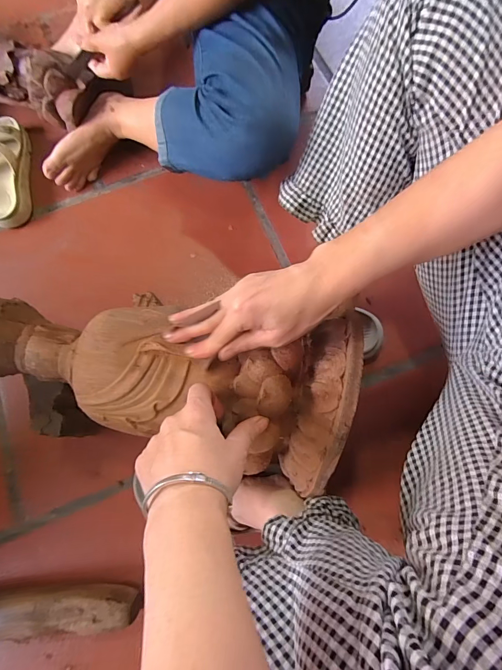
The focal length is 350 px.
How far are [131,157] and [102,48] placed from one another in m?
0.16

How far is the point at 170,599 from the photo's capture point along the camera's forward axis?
0.562ft

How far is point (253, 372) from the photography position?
0.33 m

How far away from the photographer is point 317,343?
38.0 cm

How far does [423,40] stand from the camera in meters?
0.31

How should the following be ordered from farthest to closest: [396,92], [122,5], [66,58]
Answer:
1. [66,58]
2. [122,5]
3. [396,92]

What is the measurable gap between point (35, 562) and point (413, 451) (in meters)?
0.54

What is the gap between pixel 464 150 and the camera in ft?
0.91

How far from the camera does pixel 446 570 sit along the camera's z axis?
6.94 inches

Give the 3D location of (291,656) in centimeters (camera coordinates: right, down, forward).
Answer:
(2.6, 20.1, 21.9)

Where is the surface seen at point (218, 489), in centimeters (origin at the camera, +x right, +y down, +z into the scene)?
(-2.1, 10.2, 23.2)

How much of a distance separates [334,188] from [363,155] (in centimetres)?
6.0

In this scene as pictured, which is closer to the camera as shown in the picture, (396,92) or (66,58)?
(396,92)

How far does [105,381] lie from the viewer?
1.174 feet

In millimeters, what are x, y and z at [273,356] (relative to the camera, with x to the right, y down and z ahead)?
(22, 21, 335)

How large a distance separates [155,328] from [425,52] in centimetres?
35.5

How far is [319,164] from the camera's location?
17.38 inches

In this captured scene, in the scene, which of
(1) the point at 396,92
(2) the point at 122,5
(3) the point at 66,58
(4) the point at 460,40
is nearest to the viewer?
(4) the point at 460,40

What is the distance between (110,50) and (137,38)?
0.182 ft

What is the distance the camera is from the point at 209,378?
0.35 meters

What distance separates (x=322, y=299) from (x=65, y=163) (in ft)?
1.91
